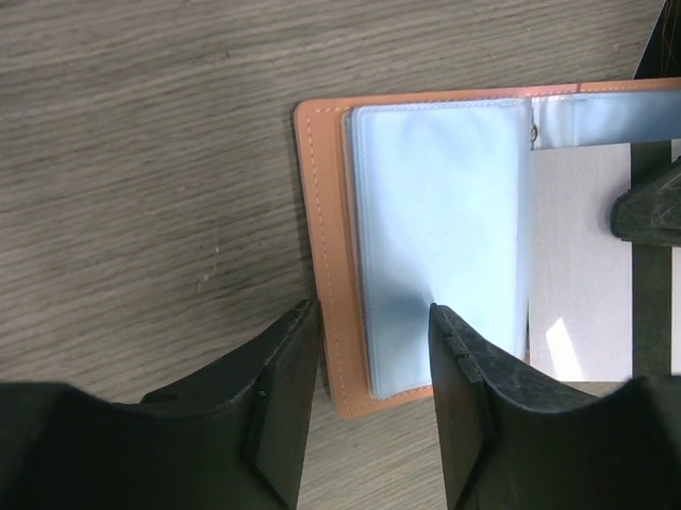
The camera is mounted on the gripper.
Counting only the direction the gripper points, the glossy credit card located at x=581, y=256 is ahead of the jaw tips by 2.4 centimeters.
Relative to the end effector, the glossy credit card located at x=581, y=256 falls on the right.
